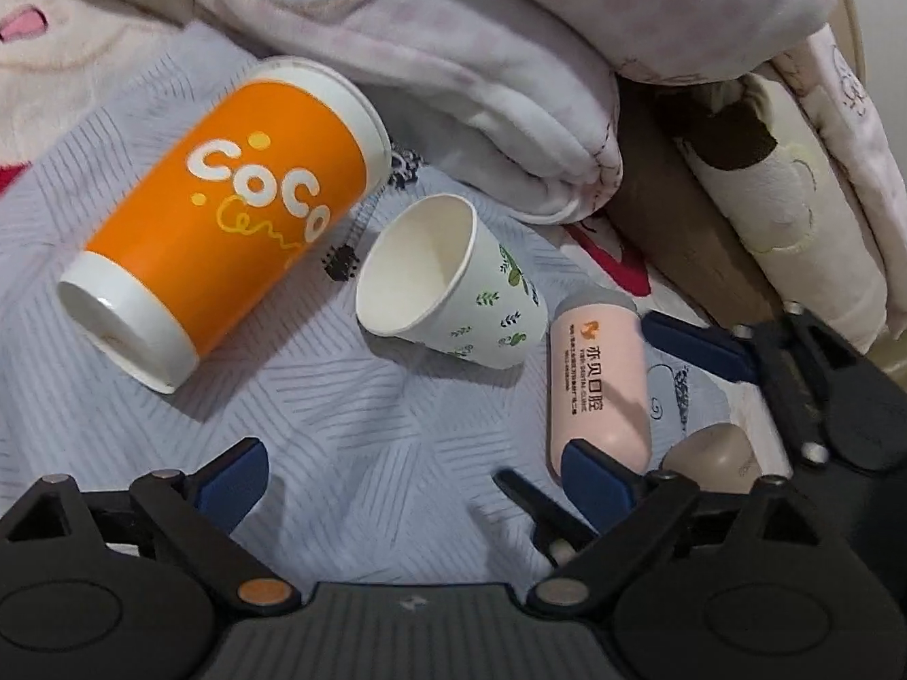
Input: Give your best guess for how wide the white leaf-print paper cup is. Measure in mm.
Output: 64
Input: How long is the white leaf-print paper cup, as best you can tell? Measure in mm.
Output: 93
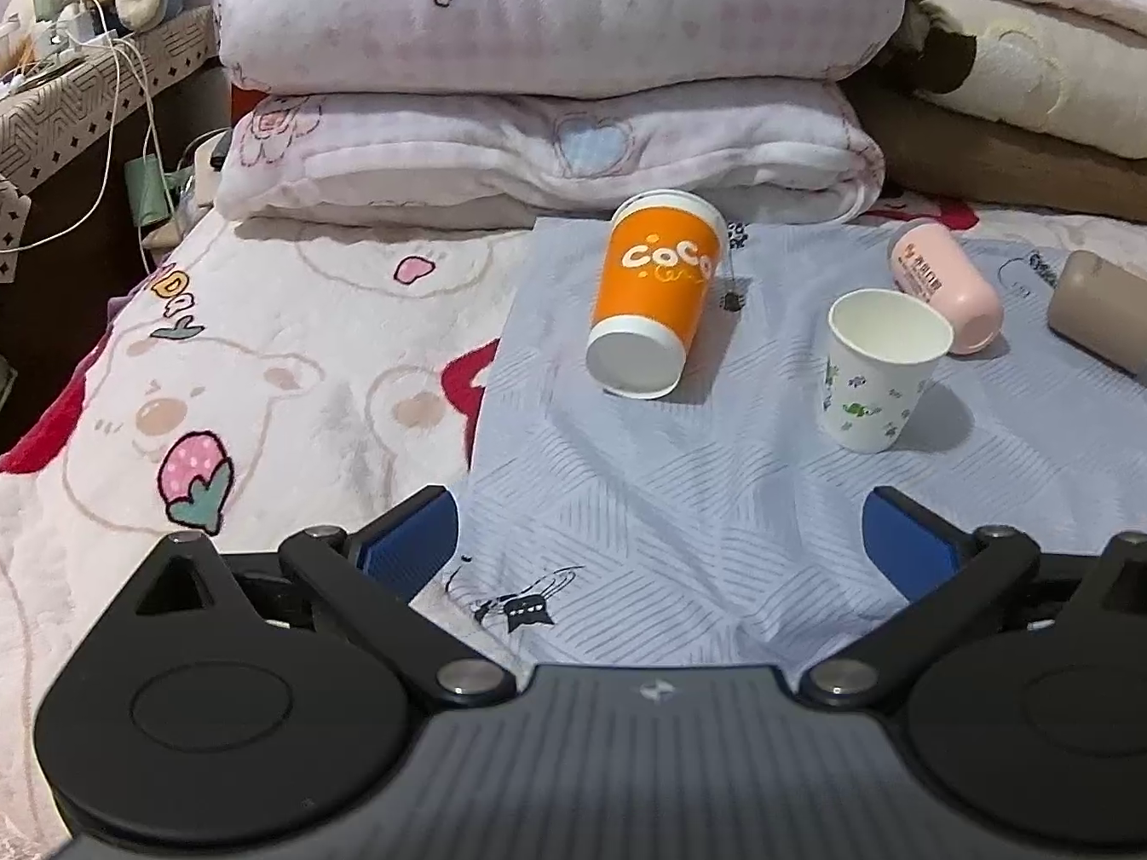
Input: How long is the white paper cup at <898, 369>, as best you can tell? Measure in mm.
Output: 96
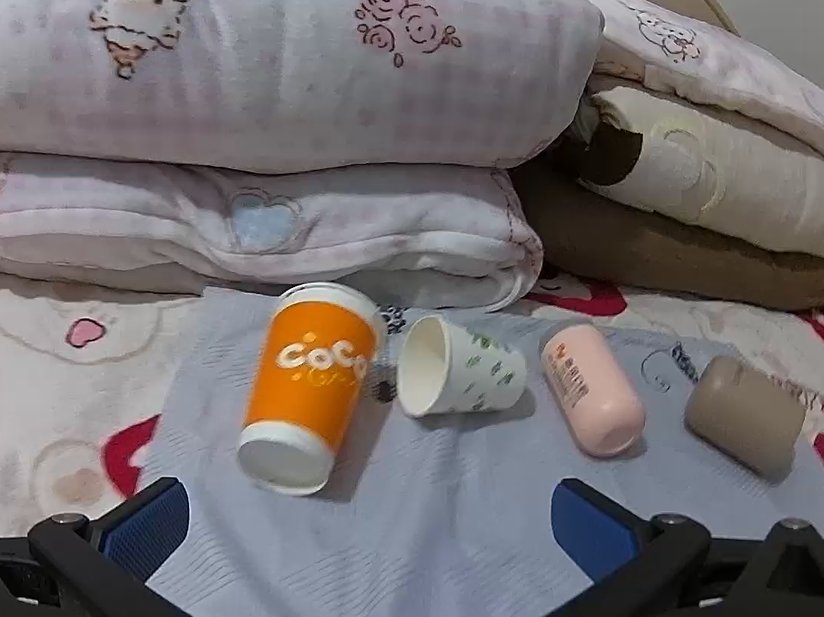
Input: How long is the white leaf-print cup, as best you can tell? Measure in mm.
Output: 98
